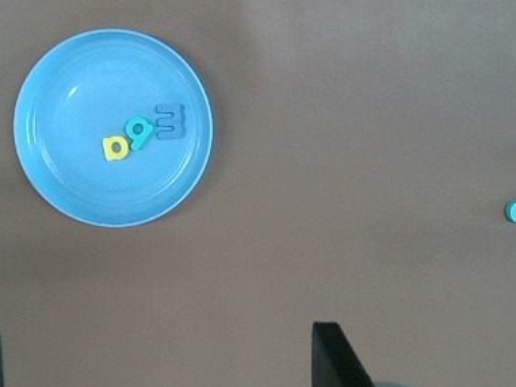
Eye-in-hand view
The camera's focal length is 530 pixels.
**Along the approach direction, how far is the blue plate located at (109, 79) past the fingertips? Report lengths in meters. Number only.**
0.380

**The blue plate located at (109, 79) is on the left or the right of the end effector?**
left

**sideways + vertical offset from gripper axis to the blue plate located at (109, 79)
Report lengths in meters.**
0.075 left / 0.087 up

